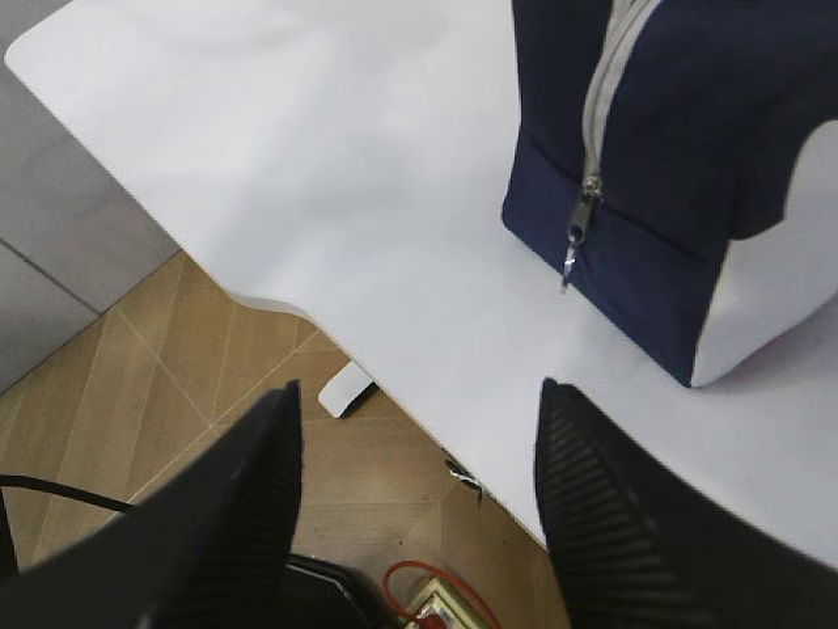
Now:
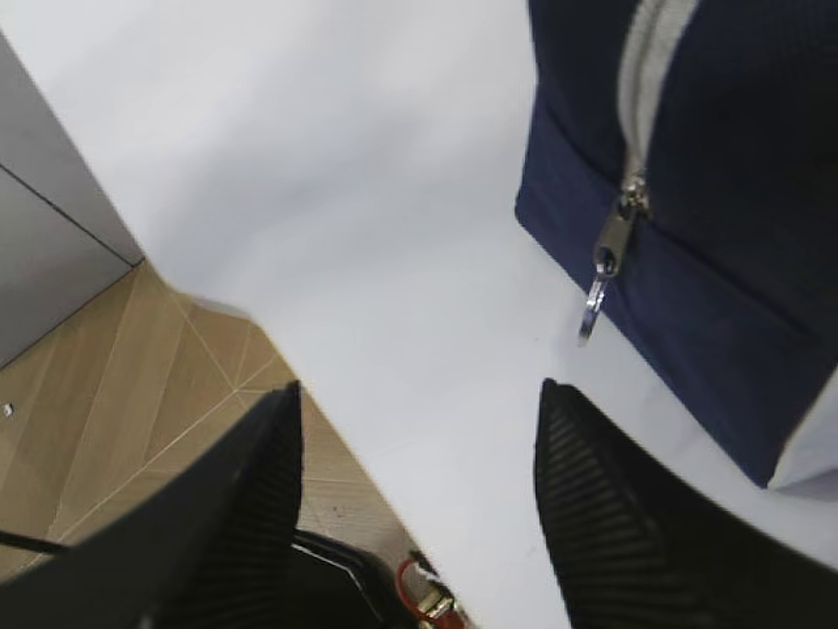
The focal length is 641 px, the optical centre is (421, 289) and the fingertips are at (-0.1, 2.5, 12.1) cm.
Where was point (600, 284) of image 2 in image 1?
[573, 250]
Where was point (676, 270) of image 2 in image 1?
[621, 233]
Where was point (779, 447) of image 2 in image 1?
[693, 350]
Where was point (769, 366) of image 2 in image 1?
[683, 287]
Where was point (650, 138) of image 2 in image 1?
[601, 148]
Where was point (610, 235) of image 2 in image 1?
[577, 216]
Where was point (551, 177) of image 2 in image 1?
[531, 184]
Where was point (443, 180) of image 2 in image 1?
[441, 200]
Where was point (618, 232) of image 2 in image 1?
[582, 213]
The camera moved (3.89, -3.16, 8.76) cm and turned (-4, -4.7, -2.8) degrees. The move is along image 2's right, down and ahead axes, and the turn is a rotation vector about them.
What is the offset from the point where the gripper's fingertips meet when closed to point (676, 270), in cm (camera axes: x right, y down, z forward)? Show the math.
Same point in image 1: (621, 233)
Lens distortion: small
Without the rotation = (621, 233) rotated by (4, 4.7, 2.8) degrees = (686, 197)
Disparity in y = 197 - 270 = -73 px
Pixels from centre = 197 - 289 = -92 px
Depth = (focal length × move down - pixels from centre × move ahead) / disparity = (641 × (-3.16) - (-92) × 8.76) / (-73) = (-2025.56 - (-805.92)) / (-73) = -1219.64 / (-73) = 16.7 cm
Right of the camera = (x - centre x) × depth / focal length = (676 - 421) × 16.7 / 641 = 6.6 cm
Down from the camera = (y - centre y) × depth / focal length = (270 - 289) × 16.7 / 641 = -0.5 cm
From the fingertips = (right, down, depth) - fingertips = (6.6, -0.5, 16.7) - (-0.1, 2.5, 12.1) = (6.7, -3.0, 4.6) cm
If I closed now, would that point be between the fingertips? no
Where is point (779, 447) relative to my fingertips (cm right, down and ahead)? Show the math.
Same point in image 1: (693, 350)
Lens distortion: small
Without the rotation = (693, 350) rotated by (4, 4.7, 2.8) degrees = (753, 322)
Disparity in y = 322 - 447 = -125 px
Pixels from centre = 322 - 289 = 33 px
Depth = (focal length × move down - pixels from centre × move ahead) / disparity = (641 × (-3.16) - 33 × 8.76) / (-125) = (-2025.56 - 289.08) / (-125) = -2314.64 / (-125) = 18.5 cm
Right of the camera = (x - centre x) × depth / focal length = (779 - 421) × 18.5 / 641 = 10.3 cm
Down from the camera = (y - centre y) × depth / focal length = (447 - 289) × 18.5 / 641 = 4.6 cm
From the fingertips = (right, down, depth) - fingertips = (10.3, 4.6, 18.5) - (-0.1, 2.5, 12.1) = (10.4, 2.1, 6.4) cm
If I closed now, would that point be between the fingertips? no
